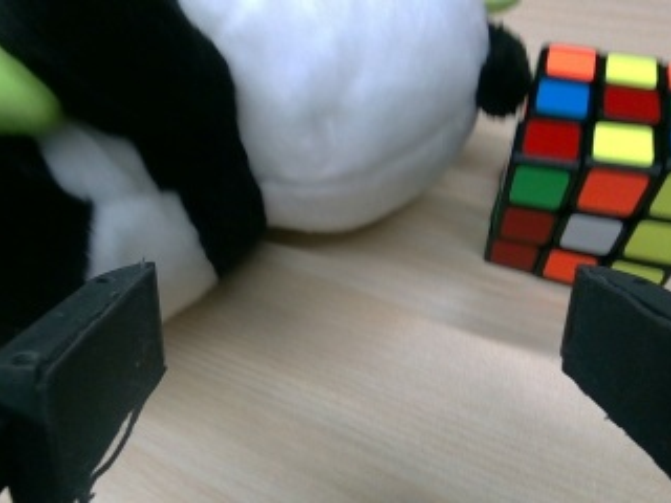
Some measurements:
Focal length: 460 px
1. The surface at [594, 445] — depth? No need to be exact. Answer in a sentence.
From where the picture was taken, the surface at [594, 445] is about 14 cm away.
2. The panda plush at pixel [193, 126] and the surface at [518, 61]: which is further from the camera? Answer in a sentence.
Out of the panda plush at pixel [193, 126] and the surface at [518, 61], the one further from the camera is the surface at [518, 61].
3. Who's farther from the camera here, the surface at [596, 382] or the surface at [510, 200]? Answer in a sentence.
Depth comparison of the surface at [596, 382] and the surface at [510, 200]: the farther is the surface at [510, 200].
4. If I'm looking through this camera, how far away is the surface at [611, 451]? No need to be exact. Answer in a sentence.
The surface at [611, 451] appears at a camera distance of 14 cm.
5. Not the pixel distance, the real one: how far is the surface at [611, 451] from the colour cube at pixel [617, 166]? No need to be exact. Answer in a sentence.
distance from the surface at [611, 451] to the colour cube at pixel [617, 166] is roughly 8 cm
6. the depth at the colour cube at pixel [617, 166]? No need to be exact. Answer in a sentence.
The scene depth at the colour cube at pixel [617, 166] is 12 cm.
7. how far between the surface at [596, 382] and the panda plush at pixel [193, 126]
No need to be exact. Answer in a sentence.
Going straight from the surface at [596, 382] to the panda plush at pixel [193, 126] covers 10 cm.
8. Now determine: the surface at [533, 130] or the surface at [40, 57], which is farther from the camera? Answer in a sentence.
Looking at the surface at [533, 130] and the surface at [40, 57], the one further back is the surface at [533, 130].
